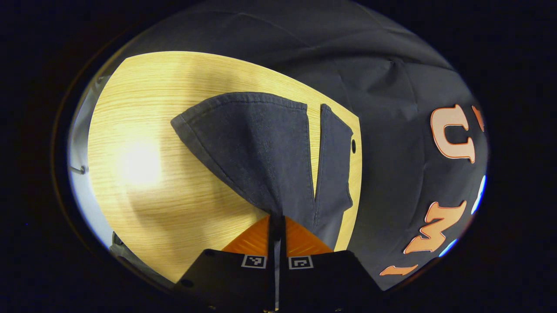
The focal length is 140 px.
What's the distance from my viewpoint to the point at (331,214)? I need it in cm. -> 34.3 centimetres
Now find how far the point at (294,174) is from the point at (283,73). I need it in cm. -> 73.1 centimetres
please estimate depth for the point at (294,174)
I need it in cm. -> 23.4 centimetres
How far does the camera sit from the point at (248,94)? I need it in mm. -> 163 millimetres
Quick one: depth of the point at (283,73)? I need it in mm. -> 658 millimetres
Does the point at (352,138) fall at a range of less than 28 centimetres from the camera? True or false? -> False
